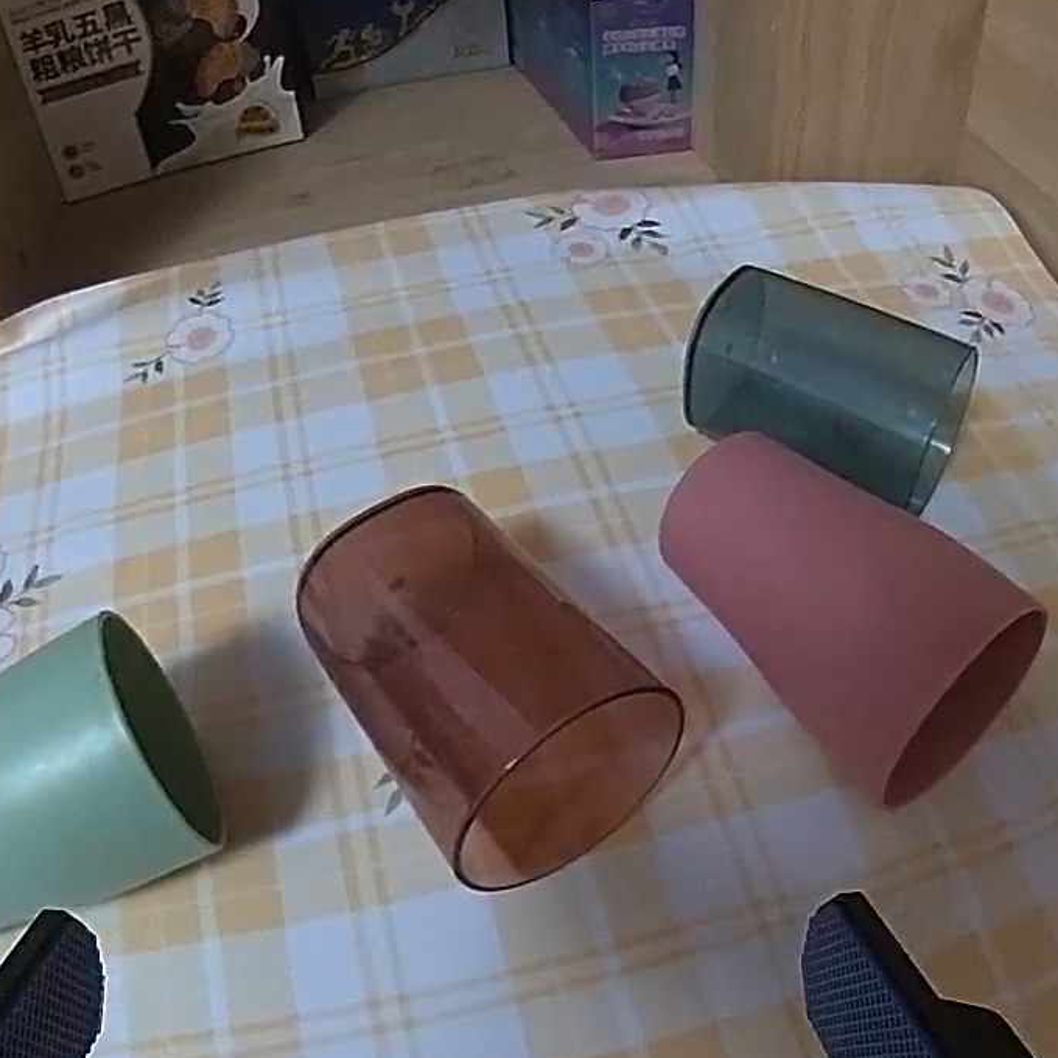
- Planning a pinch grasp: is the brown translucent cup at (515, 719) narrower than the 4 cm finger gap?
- no
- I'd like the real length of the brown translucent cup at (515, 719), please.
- Roughly 10.9 cm at its longest.
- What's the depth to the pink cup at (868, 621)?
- Around 22.3 cm.
